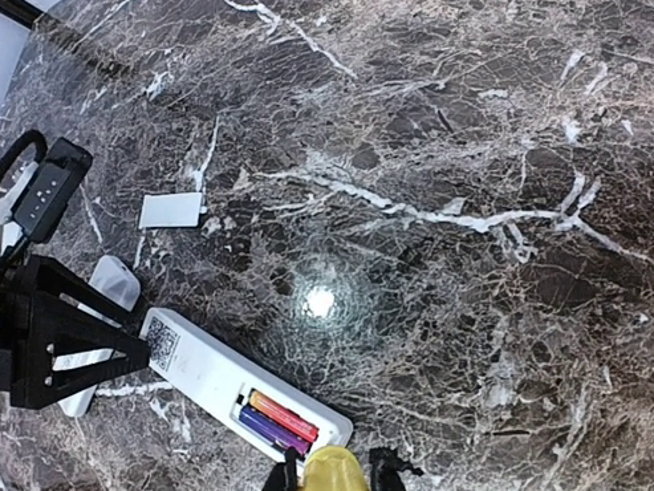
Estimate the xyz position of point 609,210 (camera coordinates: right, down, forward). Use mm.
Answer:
(135, -17, 189)

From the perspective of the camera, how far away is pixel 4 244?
0.649 ft

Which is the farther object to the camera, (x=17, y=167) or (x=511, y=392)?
(x=17, y=167)

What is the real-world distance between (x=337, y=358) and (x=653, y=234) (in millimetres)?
172

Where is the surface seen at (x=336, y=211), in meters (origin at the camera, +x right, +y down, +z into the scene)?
(0.005, -0.019, 0.254)

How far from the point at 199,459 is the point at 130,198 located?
205mm

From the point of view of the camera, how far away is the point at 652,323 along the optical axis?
17.0 cm

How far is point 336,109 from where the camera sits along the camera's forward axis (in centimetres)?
26.9

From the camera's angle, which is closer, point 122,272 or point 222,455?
point 222,455

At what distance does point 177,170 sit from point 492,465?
280 mm

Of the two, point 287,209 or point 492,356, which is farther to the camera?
point 287,209

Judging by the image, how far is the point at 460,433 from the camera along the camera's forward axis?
0.652 feet

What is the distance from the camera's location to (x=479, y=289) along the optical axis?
0.691 feet

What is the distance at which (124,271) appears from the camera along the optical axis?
310 mm

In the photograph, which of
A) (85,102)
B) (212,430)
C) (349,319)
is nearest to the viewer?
(349,319)

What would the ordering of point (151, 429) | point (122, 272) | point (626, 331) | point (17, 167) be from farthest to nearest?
point (17, 167) > point (122, 272) > point (151, 429) > point (626, 331)

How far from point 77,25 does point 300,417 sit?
54.8 cm

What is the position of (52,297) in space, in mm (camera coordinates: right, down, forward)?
(-144, 27, 208)

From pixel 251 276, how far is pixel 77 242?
201 mm

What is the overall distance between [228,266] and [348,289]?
0.272 feet

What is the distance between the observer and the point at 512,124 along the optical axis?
21.9 cm

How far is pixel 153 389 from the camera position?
28.8 centimetres

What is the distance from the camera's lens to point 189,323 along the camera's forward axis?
10.47 inches
